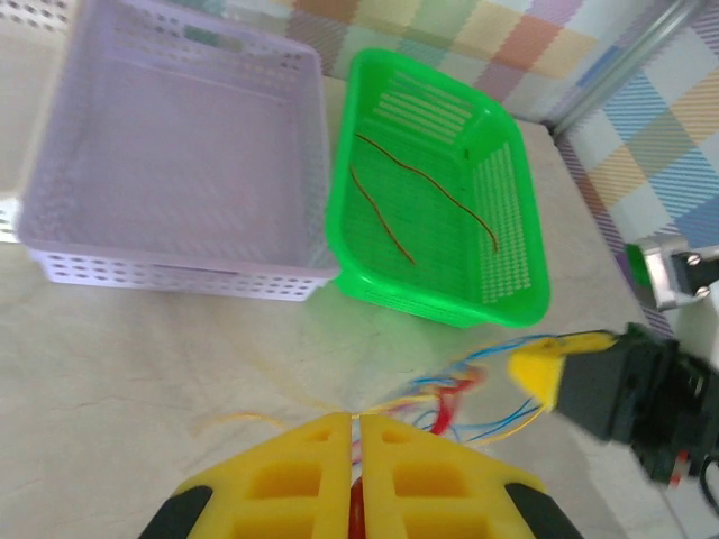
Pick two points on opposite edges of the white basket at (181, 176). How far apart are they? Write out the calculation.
Actual size: about 25.6 cm
Edge pixels: (44, 136), (328, 158)
Apparent size = sqrt((328 - 44)^2 + (158 - 136)^2) = 285 px
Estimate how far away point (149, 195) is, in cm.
45.8
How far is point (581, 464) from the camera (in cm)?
50.9
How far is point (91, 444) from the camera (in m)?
0.338
